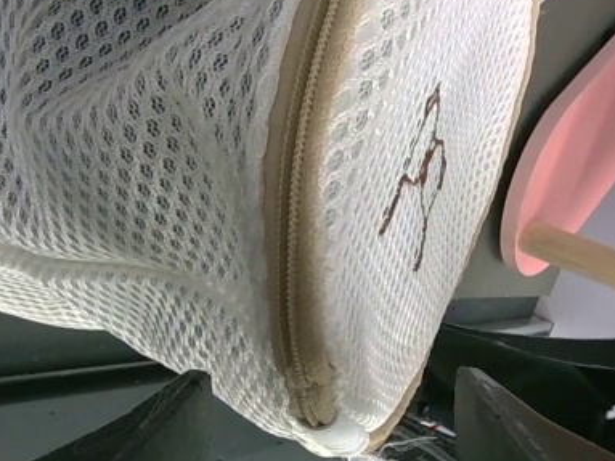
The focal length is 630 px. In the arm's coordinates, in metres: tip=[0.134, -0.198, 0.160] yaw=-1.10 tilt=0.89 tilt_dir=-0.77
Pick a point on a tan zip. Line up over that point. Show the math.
Tan zip: at (291, 199)
Where the gripper would land: (24, 197)
Error right in the picture ~ -0.009 m, ignoring height (the point only appears right of the landing spot because of the viewpoint)
Error up in the picture ~ 0.051 m
Picture right, in the arm's axes = (cos(yaw), sin(yaw)) = (cos(-1.10), sin(-1.10)) = (0.454, -0.891)
Picture up, in the arm's axes = (-sin(yaw), cos(yaw)) = (0.891, 0.454)
Move = error right * picture right + error up * picture up = -0.009 * (0.454, -0.891) + 0.051 * (0.891, 0.454) = (0.041, 0.031) m
Target = tip + move = (0.134, -0.198) + (0.041, 0.031) = (0.175, -0.167) m
Distance to move = sqrt(0.041**2 + 0.031**2) = 0.051 m
Lined up before the move (within 0.02 m)? 0.051 >= 0.02, so no
